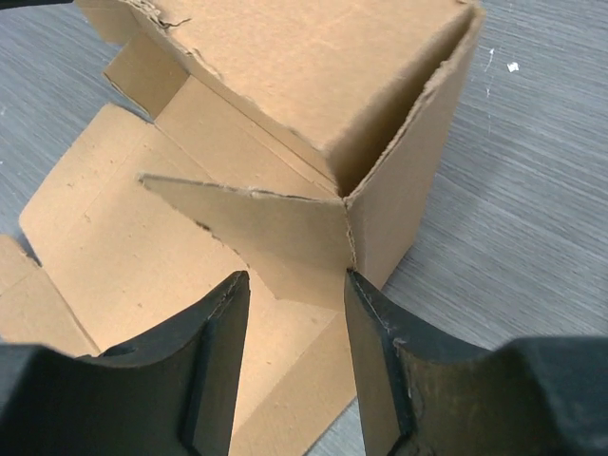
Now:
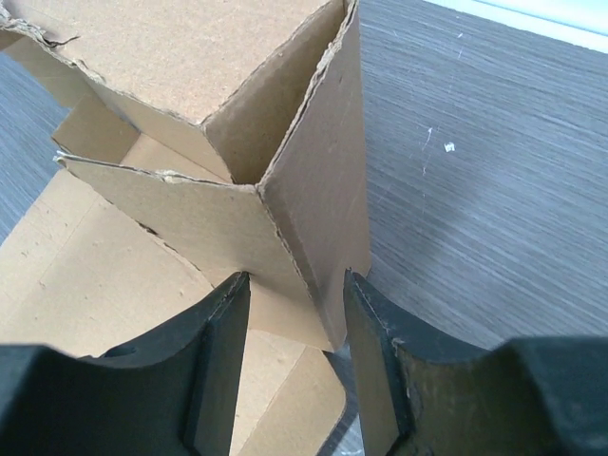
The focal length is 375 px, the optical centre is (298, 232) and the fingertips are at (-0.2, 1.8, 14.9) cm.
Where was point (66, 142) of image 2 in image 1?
[117, 78]
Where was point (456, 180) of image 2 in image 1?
[521, 99]
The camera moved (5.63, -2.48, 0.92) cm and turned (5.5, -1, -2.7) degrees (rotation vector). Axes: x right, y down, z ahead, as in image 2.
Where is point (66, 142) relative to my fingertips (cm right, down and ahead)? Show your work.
Match in image 1: (117, 78)
Lens distortion: small
With the camera's turn undone = (117, 78) rotated by (-5.5, 1, 2.7) degrees = (137, 112)
Shift in x = 137 - 66 = 71 px
Pixels from centre = 137 - 298 = -161 px
Depth = (focal length · move right - pixels from centre · move ahead) / shift = (375 · 5.63 - (-161) · 0.92) / 71 = (2111.25 - (-148.12)) / 71 = 2259.37 / 71 = 31.8 cm
Right of the camera ≈ -20.0 cm
Down from the camera ≈ -7.8 cm
From the fingertips = (right, down, depth) - fingertips = (-20.0, -7.8, 31.8) - (-0.2, 1.8, 14.9) = (-19.8, -9.6, 16.9) cm
Between the fingers? no
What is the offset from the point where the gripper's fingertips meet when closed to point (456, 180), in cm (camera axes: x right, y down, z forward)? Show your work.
Match in image 1: (521, 99)
Lens distortion: small
With the camera's turn undone = (521, 99) rotated by (-5.5, 1, 2.7) degrees = (529, 148)
Shift in x = 529 - 456 = 73 px
Pixels from centre = 529 - 298 = 231 px
Depth = (focal length · move right - pixels from centre · move ahead) / shift = (375 · 5.63 - 231 · 0.92) / 73 = (2111.25 - 212.52) / 73 = 1898.73 / 73 = 26.0 cm
Right of the camera = (x - centre x) · depth / focal length = (456 - 298) · 26.0 / 375 = 11.0 cm
Down from the camera = (y - centre y) · depth / focal length = (180 - 232) · 26.0 / 375 = -3.6 cm
From the fingertips = (right, down, depth) - fingertips = (11.0, -3.6, 26.0) - (-0.2, 1.8, 14.9) = (11.2, -5.4, 11.1) cm
Between the fingers? no
